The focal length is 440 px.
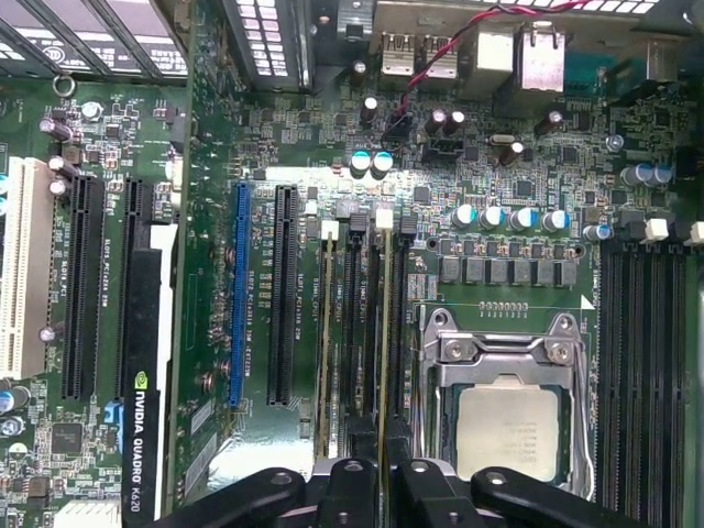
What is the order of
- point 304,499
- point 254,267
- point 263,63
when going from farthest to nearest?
point 254,267
point 263,63
point 304,499

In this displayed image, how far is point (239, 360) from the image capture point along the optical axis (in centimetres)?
18.0

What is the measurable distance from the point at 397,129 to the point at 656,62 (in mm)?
106

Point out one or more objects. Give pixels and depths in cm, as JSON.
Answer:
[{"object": "processor socket", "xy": [507, 430], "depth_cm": 18.1}]

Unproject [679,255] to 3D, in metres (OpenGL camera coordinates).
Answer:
(0.144, 0.006, -0.190)

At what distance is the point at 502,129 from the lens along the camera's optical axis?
0.634ft

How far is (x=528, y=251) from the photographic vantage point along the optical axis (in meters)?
0.191

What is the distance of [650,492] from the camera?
190 mm

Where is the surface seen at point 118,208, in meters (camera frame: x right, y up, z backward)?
(-0.099, 0.026, -0.182)

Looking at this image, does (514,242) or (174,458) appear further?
(514,242)

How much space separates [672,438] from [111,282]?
25.3 centimetres

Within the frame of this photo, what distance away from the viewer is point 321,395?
0.178 meters

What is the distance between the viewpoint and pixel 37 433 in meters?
0.177

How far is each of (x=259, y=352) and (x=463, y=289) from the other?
0.301ft

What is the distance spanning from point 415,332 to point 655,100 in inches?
6.09

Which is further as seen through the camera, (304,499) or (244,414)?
(244,414)

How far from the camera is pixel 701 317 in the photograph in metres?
0.196

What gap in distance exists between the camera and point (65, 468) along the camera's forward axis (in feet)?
0.582
